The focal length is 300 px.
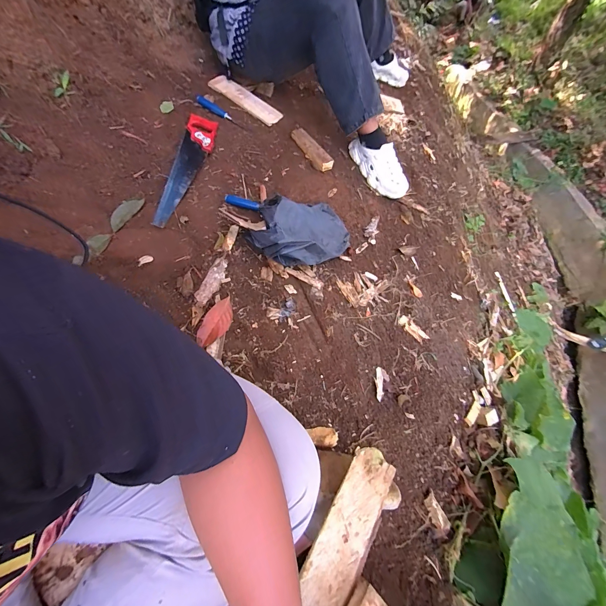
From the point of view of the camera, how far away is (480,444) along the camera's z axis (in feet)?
2.55

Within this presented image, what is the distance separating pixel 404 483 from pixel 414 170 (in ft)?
3.62

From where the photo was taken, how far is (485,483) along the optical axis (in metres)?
0.74

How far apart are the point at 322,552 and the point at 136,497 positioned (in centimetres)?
24.0

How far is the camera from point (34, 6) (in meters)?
0.73

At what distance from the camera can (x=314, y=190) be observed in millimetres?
951

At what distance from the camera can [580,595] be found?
1.835 feet

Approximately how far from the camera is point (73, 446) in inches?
5.46

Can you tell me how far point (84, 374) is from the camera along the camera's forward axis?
135 mm

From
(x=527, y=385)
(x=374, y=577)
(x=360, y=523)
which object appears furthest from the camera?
(x=527, y=385)

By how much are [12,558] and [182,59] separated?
1.38 metres

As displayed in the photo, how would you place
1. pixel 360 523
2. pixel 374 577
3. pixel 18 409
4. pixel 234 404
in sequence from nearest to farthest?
pixel 18 409 → pixel 234 404 → pixel 360 523 → pixel 374 577

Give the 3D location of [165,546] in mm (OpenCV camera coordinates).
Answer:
(-154, 274, 333)

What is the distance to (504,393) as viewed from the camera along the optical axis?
3.391 feet

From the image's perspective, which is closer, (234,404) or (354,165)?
(234,404)

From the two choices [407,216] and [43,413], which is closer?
[43,413]

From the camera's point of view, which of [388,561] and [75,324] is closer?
[75,324]

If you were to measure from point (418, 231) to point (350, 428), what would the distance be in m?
0.70

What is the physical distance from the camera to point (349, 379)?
66.2 centimetres

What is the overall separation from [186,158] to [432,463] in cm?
104.6

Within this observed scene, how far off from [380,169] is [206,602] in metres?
1.11

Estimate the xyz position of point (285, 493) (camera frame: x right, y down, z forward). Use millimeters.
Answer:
(-20, 226, 353)

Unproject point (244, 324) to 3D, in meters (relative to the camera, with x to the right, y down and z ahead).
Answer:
(-0.136, 0.051, 0.683)
